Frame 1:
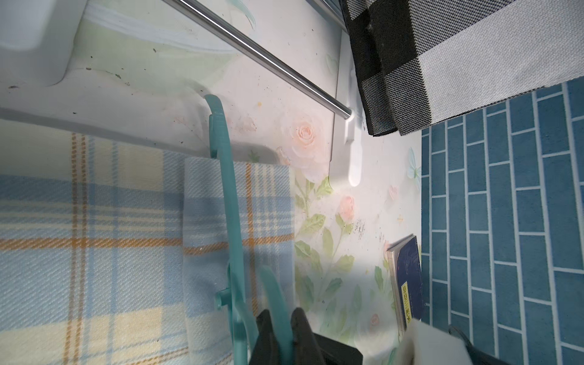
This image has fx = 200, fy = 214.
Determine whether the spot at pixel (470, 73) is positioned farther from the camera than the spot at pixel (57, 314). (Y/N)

Y

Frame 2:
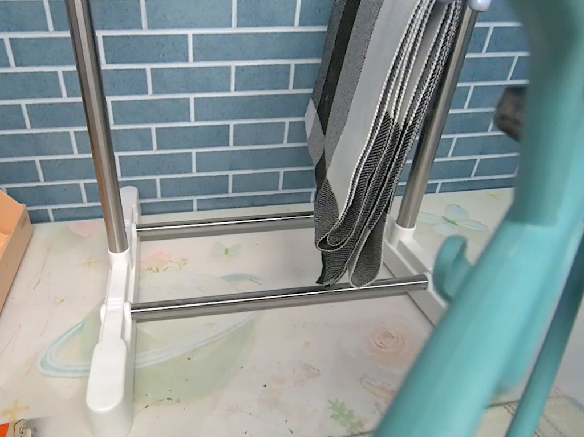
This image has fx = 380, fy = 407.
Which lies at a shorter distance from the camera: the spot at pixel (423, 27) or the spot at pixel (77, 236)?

the spot at pixel (423, 27)

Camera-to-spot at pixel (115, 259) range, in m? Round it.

approximately 0.42 m

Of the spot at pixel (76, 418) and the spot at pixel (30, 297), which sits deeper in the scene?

the spot at pixel (30, 297)

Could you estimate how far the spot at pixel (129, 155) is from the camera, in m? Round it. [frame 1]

approximately 0.19 m

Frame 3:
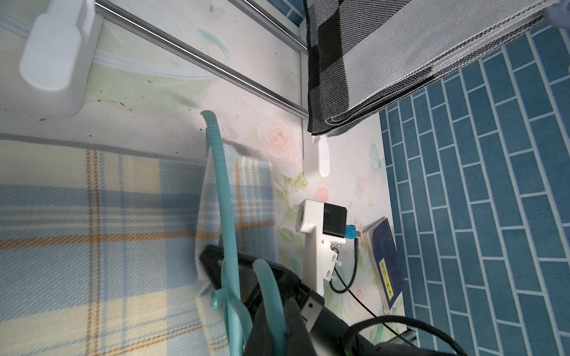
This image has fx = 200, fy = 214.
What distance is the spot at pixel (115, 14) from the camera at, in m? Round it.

approximately 0.24 m

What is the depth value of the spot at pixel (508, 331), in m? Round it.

approximately 0.43 m

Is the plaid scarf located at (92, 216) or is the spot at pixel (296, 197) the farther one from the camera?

the spot at pixel (296, 197)

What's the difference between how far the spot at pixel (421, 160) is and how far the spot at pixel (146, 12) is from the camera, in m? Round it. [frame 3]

approximately 0.34 m

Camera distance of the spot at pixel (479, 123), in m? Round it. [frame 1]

approximately 0.54 m

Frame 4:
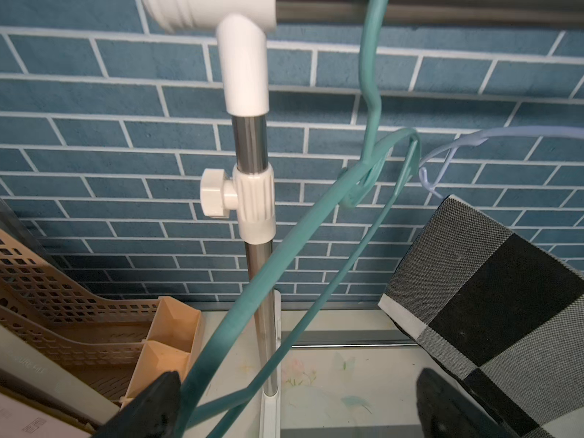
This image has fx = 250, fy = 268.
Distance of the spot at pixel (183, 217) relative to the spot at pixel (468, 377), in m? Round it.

approximately 0.49 m

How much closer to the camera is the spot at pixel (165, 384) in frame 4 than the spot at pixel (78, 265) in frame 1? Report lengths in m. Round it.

0.07 m

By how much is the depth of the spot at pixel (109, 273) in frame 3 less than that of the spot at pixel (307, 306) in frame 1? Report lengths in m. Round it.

0.12 m

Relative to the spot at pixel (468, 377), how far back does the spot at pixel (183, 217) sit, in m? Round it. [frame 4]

approximately 0.12 m

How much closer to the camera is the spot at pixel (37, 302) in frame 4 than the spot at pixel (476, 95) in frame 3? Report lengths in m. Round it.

0.08 m

